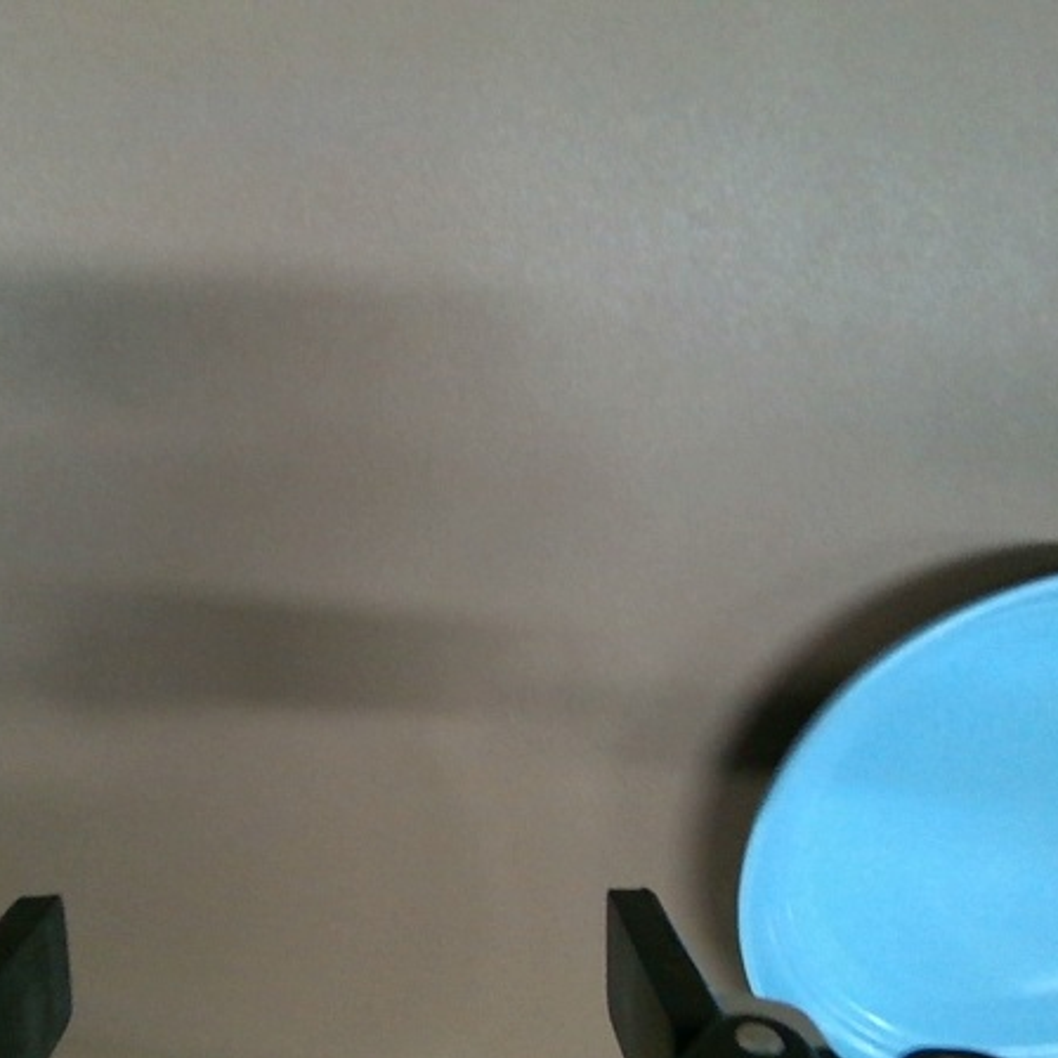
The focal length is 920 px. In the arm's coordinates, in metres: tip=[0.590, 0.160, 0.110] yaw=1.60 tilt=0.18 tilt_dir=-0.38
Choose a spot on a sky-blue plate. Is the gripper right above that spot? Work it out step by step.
Sky-blue plate: pixel (985, 827)
Spot straight below the gripper: (387, 663)
Error right in the image ≈ 0.180 m
Error up in the image ≈ -0.050 m
Image right, in the arm's axes = (cos(yaw), sin(yaw)) = (cos(1.60), sin(1.60)) = (-0.029, 1.000)
Image up, in the arm's axes = (-sin(yaw), cos(yaw)) = (-1.000, -0.029)
Move = error right * image right + error up * image up = 0.180 * (-0.029, 1.000) + (-0.050) * (-1.000, -0.029) = (0.045, 0.181) m
New position = tip + move = (0.590, 0.160) + (0.045, 0.181) = (0.635, 0.341) m
Length of the move = sqrt(0.045^2 + 0.181^2) = 0.187 m
Lined up (within 0.02 m)? 0.187 >= 0.02, so no
